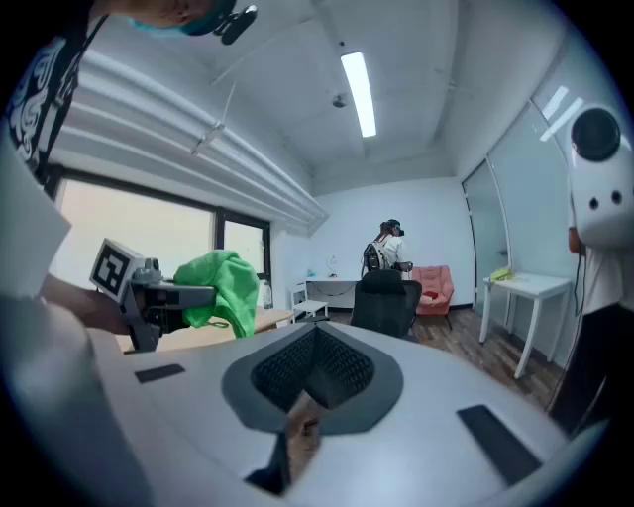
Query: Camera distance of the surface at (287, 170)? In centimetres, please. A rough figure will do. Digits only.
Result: 249
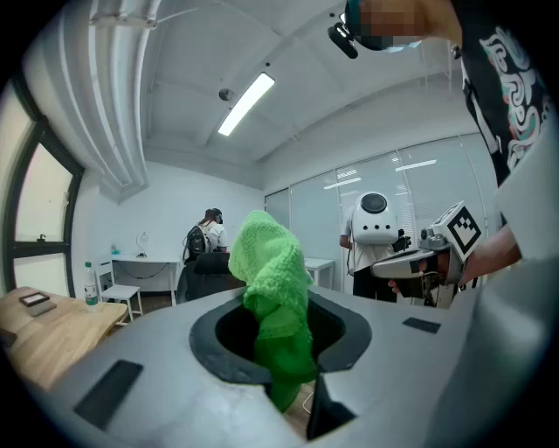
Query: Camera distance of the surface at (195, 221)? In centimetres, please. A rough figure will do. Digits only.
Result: 242
